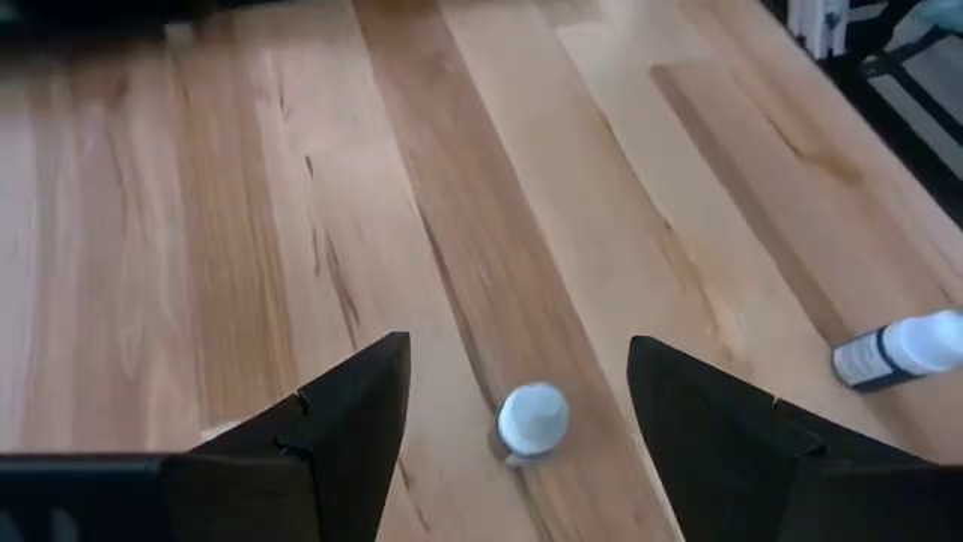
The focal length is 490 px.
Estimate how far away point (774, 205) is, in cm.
21.1
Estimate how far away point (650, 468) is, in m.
0.157
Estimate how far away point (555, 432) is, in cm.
12.2
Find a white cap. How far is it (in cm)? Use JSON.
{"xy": [533, 414], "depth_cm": 12.0}
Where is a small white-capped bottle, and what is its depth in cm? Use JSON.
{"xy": [911, 348], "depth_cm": 15.0}
